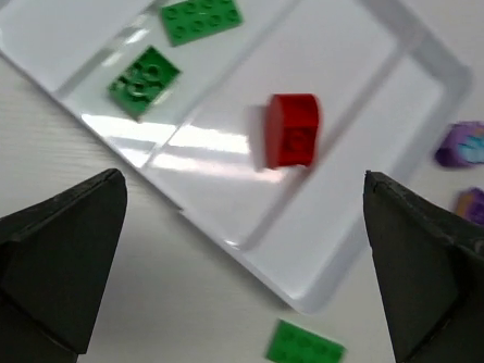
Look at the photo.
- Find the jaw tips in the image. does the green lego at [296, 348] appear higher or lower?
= lower
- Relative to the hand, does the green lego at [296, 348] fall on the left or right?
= right
